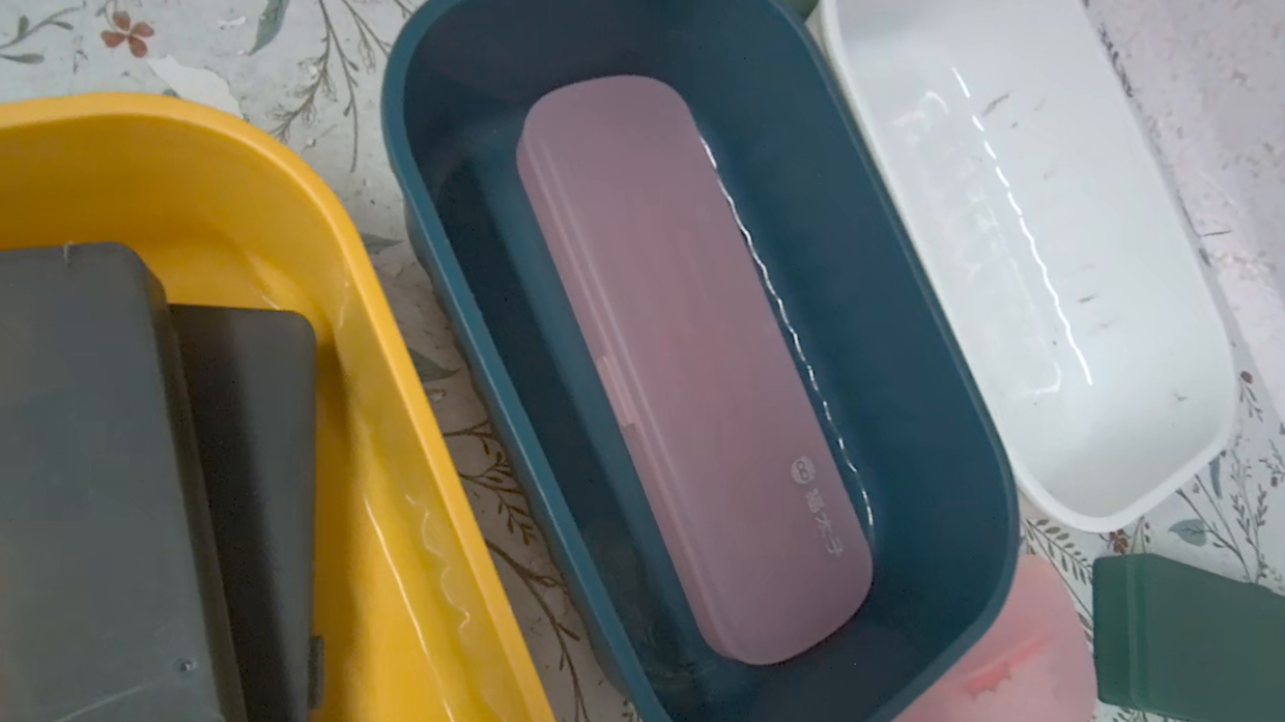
The green case at [1224, 656] is how far from the blue bin at [678, 17], in inches? A rough figure will do.

15 inches

Let me know the length of the pink case at [651, 250]. Measure in inches. A rough figure will do.

9 inches

Looking at this photo, is the green case at [1224, 656] or the pink case at [651, 250] farther from where the picture was taken?

the green case

Tell me the distance from the viewpoint to the blue bin at [678, 17]. Measure in inches. A rough figure will do.

10 inches

